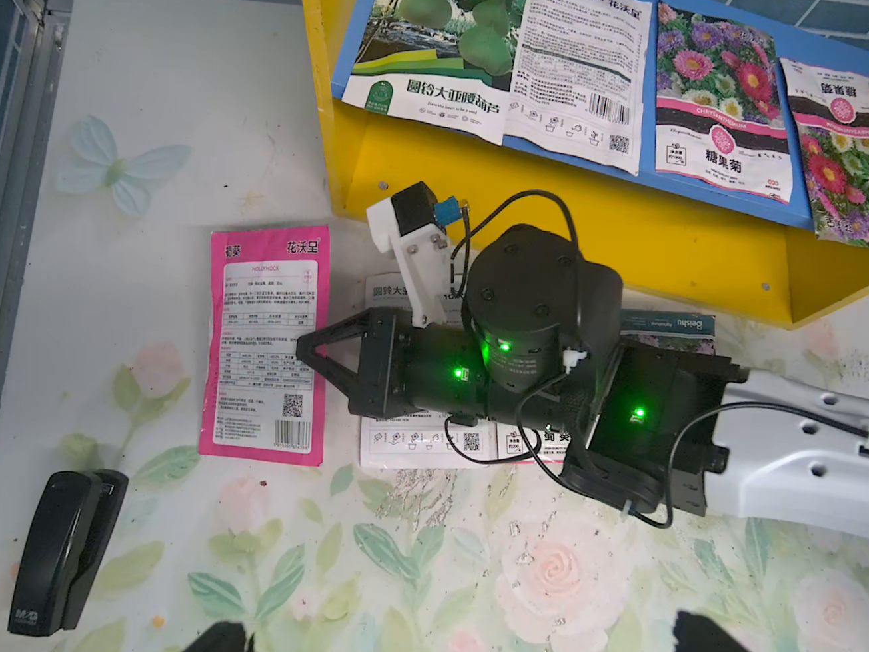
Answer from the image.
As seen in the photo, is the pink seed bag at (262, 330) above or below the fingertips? above
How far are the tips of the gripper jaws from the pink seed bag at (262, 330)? 34.2 cm
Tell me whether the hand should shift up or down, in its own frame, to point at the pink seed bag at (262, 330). down
